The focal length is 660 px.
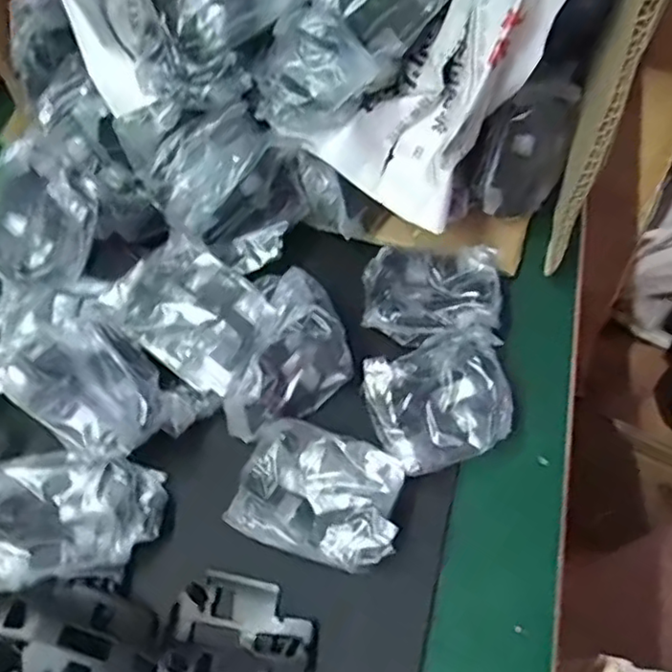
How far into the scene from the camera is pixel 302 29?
1.000 feet

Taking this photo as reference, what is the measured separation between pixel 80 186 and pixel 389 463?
0.666ft

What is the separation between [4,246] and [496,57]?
10.31 inches

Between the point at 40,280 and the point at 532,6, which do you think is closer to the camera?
the point at 532,6

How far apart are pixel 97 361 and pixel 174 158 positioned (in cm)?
10.9

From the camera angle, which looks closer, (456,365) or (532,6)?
(532,6)

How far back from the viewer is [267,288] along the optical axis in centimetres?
33.8

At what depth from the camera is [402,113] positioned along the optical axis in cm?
33.8

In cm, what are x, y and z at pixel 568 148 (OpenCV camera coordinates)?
(12.9, -10.4, 36.8)

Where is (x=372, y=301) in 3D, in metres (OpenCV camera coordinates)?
(0.020, -0.019, 0.355)

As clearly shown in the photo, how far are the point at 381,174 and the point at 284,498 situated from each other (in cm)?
17.3

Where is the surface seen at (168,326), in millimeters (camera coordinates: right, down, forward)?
(-79, -4, 316)

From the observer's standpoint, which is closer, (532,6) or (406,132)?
(532,6)

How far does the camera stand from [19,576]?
29.3 cm

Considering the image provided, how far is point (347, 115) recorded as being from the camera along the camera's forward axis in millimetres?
340

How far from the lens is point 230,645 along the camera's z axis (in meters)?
0.309

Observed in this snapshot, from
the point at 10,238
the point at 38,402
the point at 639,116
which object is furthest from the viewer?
the point at 639,116

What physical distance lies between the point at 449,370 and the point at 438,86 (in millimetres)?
142

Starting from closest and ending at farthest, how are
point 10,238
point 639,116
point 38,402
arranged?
1. point 38,402
2. point 10,238
3. point 639,116

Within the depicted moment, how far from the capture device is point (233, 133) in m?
0.352

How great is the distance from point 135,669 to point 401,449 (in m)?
0.153

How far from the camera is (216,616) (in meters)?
0.312

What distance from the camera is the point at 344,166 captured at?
0.339 metres
